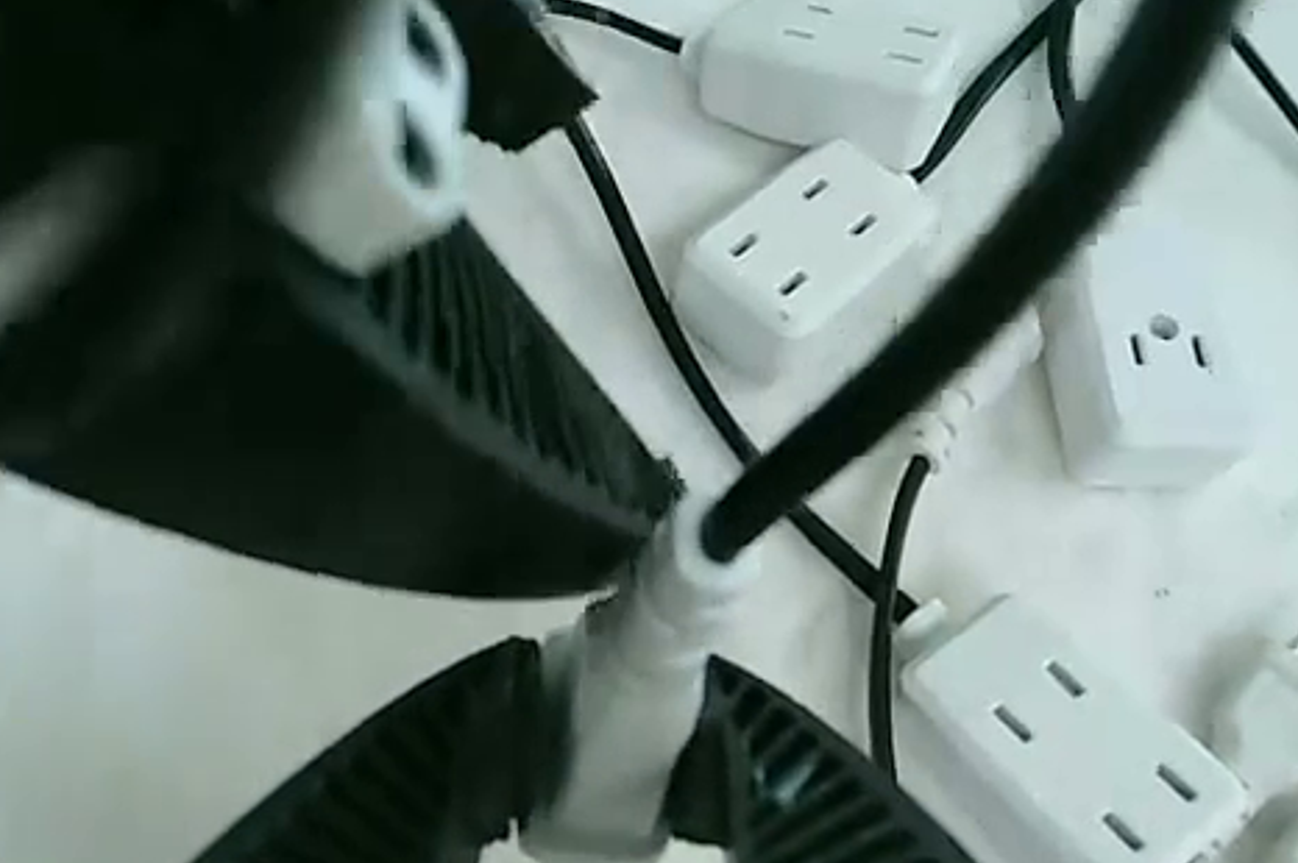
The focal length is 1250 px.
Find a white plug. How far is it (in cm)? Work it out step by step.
Location: (806, 70)
Edge pixels: (694, 39), (943, 102)
Size in pixels = √((943 − 694)² + (102 − 39)²) = 257 px
Physical size ≈ 5.2 cm
Depth = focal length × physical size / size in pixels = 1250 × 5.2 / 257 = 25.3 cm
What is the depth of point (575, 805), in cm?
11.4
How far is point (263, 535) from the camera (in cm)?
7.9
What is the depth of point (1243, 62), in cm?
28.5
